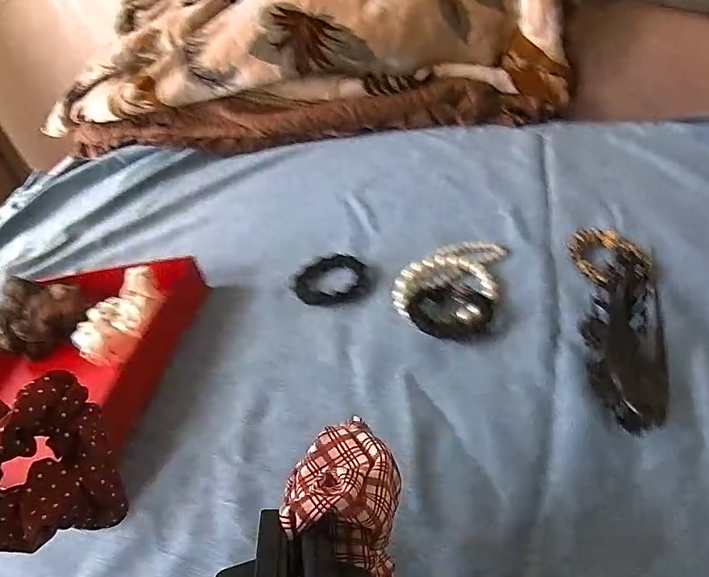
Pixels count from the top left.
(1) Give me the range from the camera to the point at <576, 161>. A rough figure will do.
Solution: 446 millimeters
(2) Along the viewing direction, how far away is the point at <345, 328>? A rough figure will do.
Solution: 342 millimeters
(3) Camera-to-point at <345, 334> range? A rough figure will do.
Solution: 337 millimeters
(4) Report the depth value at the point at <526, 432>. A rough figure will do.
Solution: 247 millimeters
